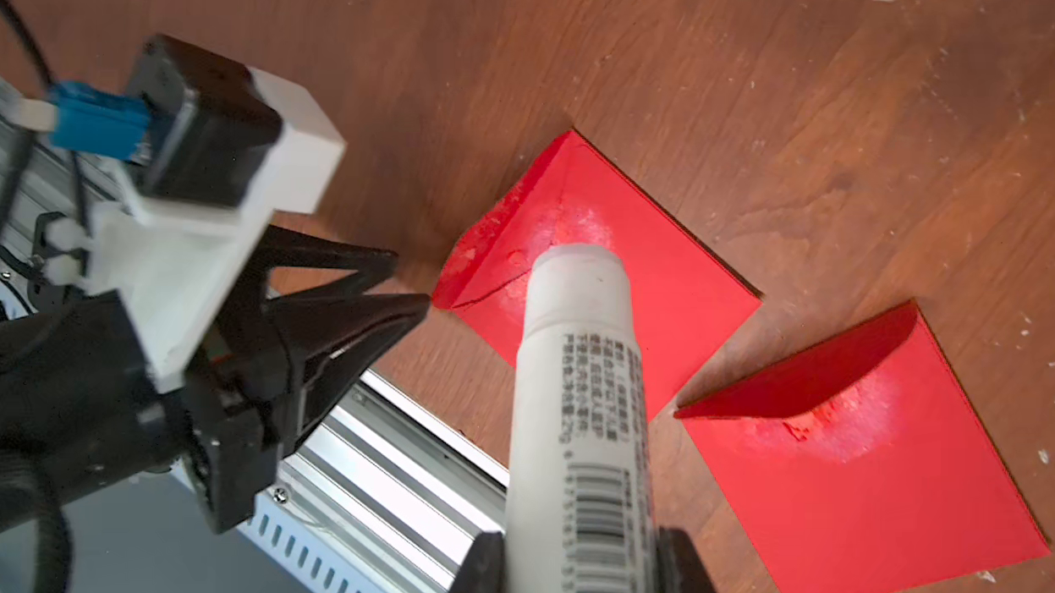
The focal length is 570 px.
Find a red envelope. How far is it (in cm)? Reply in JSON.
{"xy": [849, 454], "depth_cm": 24.7}
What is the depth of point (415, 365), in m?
0.312
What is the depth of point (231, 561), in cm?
38.2
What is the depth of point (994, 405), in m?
0.228
